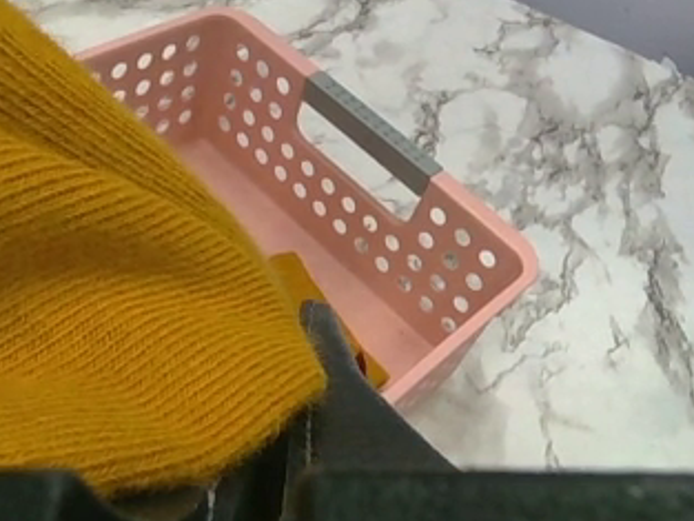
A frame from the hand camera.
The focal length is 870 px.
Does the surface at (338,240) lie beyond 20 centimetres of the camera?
yes
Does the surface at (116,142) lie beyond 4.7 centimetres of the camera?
yes
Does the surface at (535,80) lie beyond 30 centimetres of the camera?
yes
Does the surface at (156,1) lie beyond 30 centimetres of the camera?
yes
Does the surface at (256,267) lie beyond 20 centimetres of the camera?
no
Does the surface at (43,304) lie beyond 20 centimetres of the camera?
no
